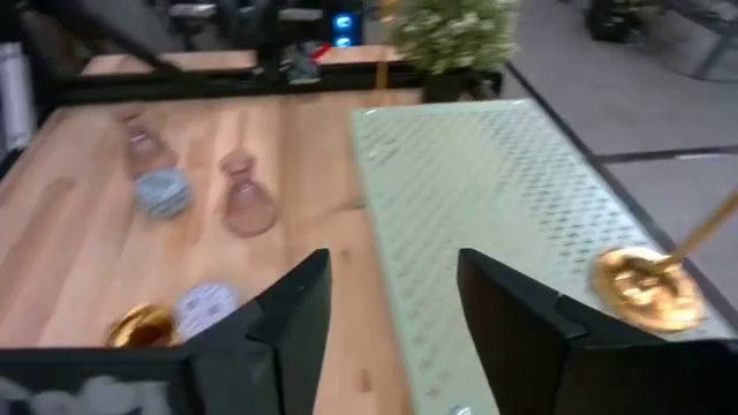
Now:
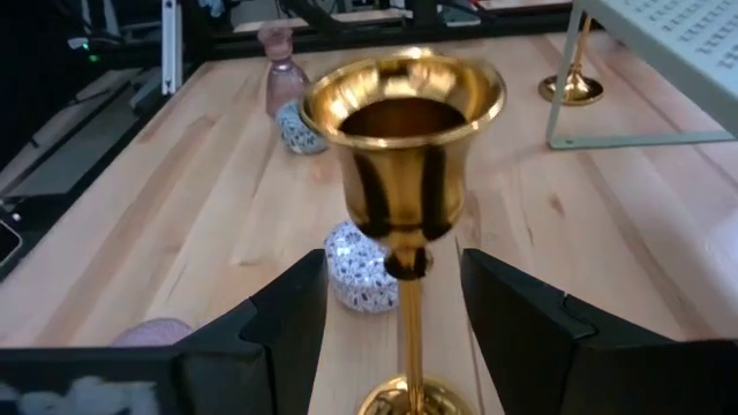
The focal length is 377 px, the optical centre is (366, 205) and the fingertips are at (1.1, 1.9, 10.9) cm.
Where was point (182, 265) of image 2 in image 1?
[52, 334]
